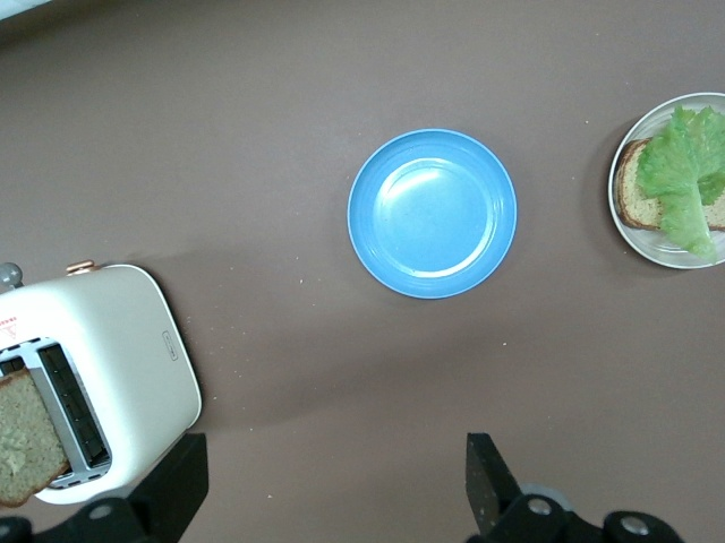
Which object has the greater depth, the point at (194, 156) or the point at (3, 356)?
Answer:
Of the point at (194, 156) and the point at (3, 356), the camera is farther from the point at (194, 156).
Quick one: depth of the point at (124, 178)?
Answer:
In this image, the depth of the point at (124, 178) is roughly 55.3 cm.
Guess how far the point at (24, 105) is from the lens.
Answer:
Measured from the camera, the point at (24, 105) is 54.7 cm away.
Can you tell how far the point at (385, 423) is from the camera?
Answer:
Measured from the camera, the point at (385, 423) is 57.9 cm away.
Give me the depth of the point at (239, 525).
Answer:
The image puts the point at (239, 525) at a depth of 61.0 cm.
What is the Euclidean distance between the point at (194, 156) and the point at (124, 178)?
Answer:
The distance separating the point at (194, 156) and the point at (124, 178) is roughly 9.6 cm.
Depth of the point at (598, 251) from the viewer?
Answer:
The point at (598, 251) has a depth from the camera of 53.9 cm.
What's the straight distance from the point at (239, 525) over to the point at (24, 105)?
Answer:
The actual distance between the point at (239, 525) and the point at (24, 105) is close to 62.1 cm.
